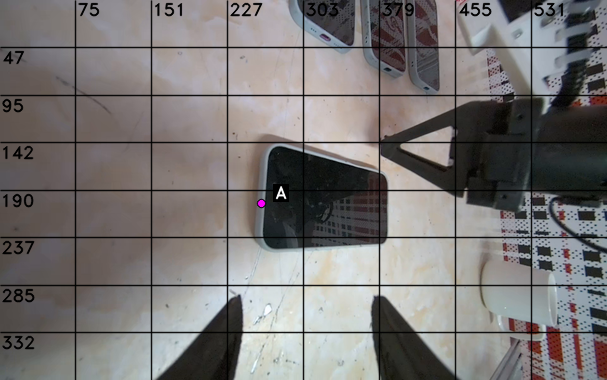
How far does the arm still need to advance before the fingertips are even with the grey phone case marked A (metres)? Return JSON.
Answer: {"answer_m": 0.068}
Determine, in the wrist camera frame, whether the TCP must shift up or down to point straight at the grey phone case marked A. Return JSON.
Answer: {"answer": "up"}
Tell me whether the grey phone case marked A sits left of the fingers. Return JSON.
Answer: {"answer": true}
